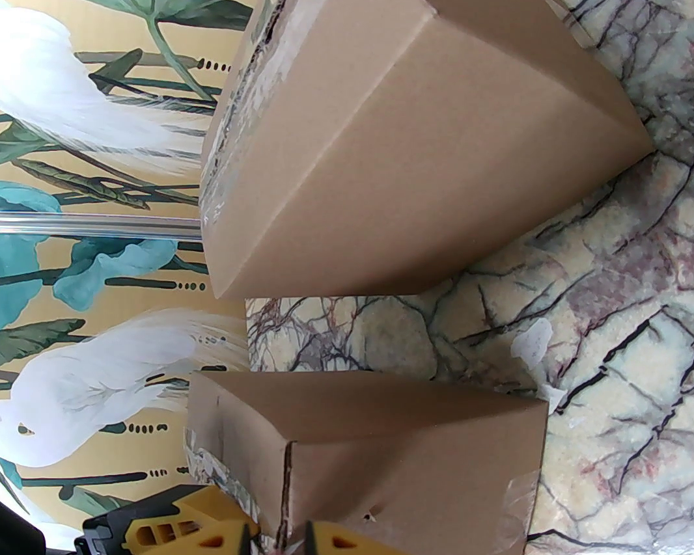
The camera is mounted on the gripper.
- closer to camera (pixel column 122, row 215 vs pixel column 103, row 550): Pixel column 103, row 550
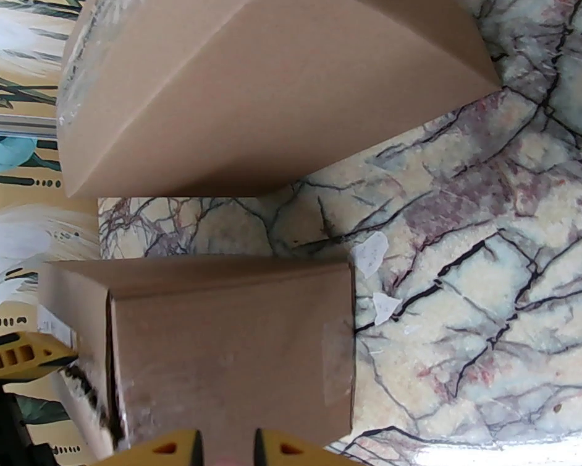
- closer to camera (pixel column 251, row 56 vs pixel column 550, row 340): Pixel column 251, row 56
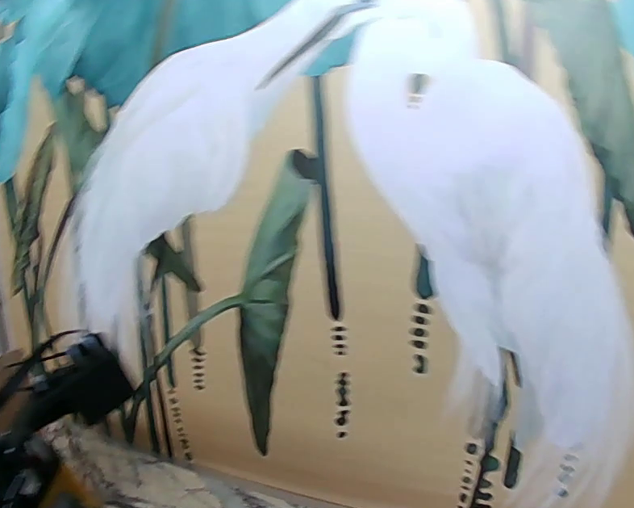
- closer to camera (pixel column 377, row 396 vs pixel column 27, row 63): Pixel column 377, row 396
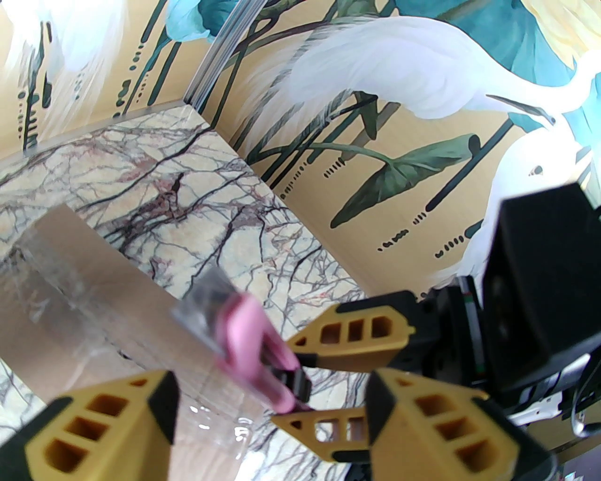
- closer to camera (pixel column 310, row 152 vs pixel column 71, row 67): Pixel column 71, row 67
